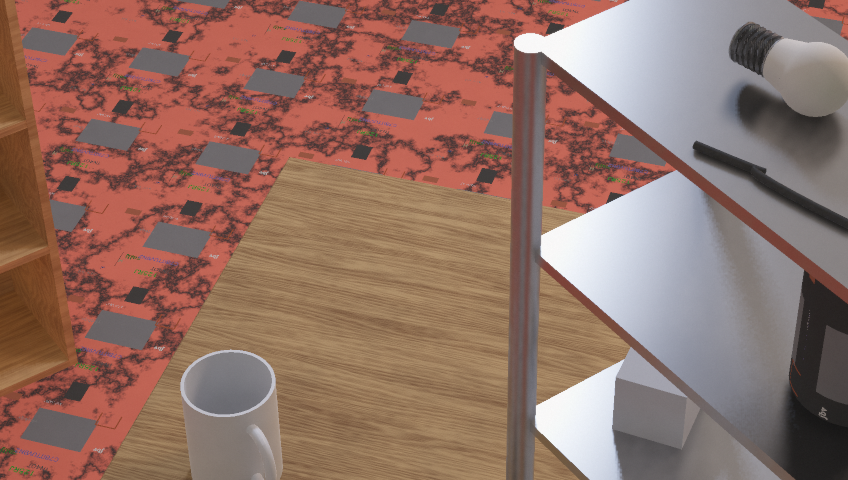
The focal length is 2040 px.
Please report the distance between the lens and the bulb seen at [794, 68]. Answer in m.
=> 1.13
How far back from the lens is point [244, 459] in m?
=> 1.76
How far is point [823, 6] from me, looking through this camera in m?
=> 3.58
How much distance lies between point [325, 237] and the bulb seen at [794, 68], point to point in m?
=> 0.98
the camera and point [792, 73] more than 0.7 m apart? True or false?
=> true
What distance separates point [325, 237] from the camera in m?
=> 2.06
